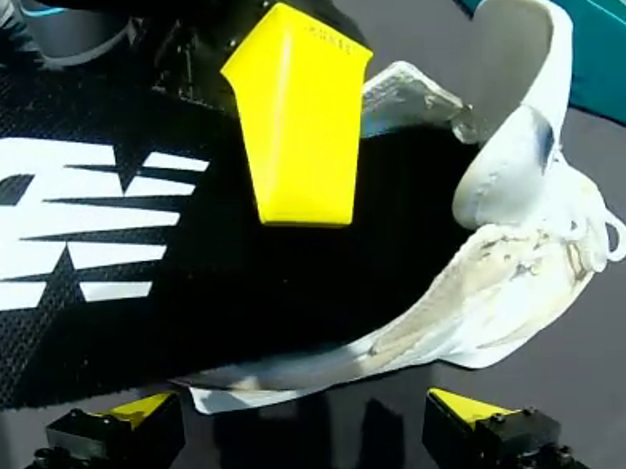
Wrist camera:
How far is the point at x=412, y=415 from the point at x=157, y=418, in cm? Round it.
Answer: 13 cm
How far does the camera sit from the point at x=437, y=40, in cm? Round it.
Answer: 33 cm
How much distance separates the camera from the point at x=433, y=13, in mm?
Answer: 366 mm
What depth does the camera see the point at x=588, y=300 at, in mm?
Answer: 189 mm
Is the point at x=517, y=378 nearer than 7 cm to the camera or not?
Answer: no
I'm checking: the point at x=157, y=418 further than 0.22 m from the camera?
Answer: no
